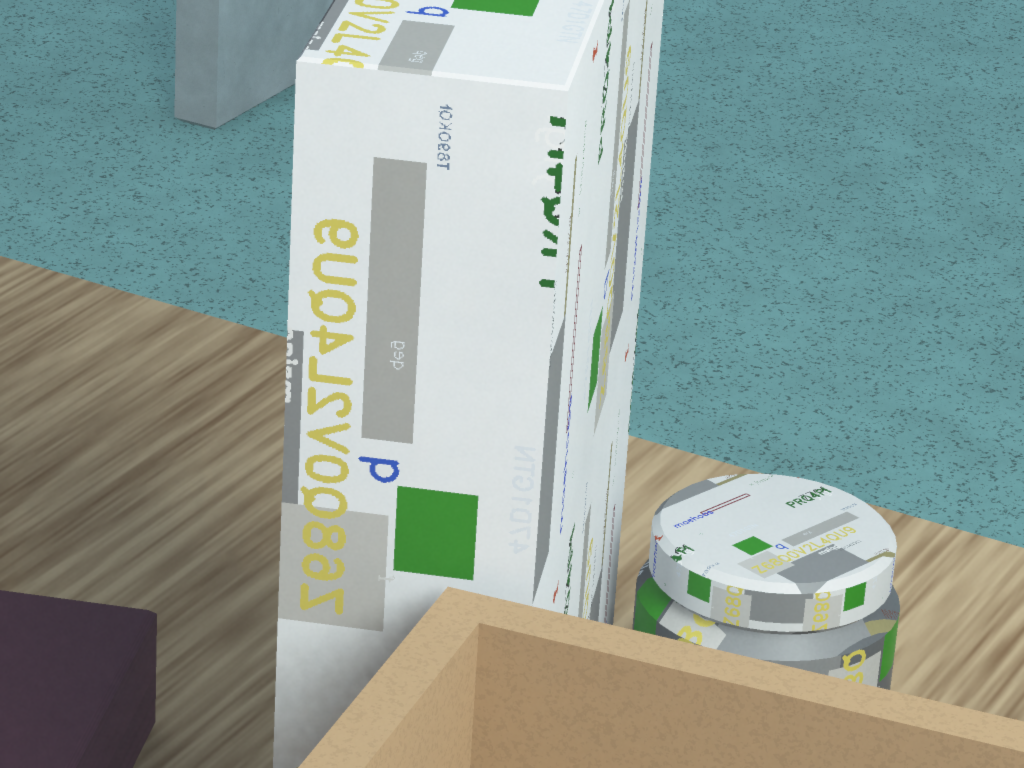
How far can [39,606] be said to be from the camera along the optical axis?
96.9 centimetres

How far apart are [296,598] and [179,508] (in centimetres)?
37.6

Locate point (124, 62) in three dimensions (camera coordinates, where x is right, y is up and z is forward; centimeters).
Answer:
(-34.8, 28.9, 313.5)

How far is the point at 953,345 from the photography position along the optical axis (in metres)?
2.692

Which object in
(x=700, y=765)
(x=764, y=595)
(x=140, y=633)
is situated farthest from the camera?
(x=140, y=633)

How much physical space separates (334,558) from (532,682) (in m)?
0.051

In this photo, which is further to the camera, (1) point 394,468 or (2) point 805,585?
(2) point 805,585

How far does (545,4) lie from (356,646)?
14.1cm

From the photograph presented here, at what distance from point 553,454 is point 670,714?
65 millimetres

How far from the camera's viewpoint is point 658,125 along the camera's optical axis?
3.072 m

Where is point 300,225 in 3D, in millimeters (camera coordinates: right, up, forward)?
(-43, 32, 701)

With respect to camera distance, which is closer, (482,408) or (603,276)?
(482,408)

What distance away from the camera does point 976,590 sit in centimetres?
109.1

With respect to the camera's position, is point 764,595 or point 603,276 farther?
point 764,595

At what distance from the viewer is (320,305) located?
70.8 cm

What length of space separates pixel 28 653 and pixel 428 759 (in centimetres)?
27.2

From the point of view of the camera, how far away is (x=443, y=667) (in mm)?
696

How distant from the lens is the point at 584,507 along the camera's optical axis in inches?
32.48

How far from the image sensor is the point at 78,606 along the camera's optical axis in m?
0.970

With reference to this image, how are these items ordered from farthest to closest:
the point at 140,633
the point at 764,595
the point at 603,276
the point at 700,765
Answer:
the point at 140,633, the point at 764,595, the point at 603,276, the point at 700,765

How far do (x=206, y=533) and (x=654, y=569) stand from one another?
9.06 inches

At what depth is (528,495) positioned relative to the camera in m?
0.719

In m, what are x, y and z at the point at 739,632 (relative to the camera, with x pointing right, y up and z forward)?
(0.058, -0.064, 0.891)
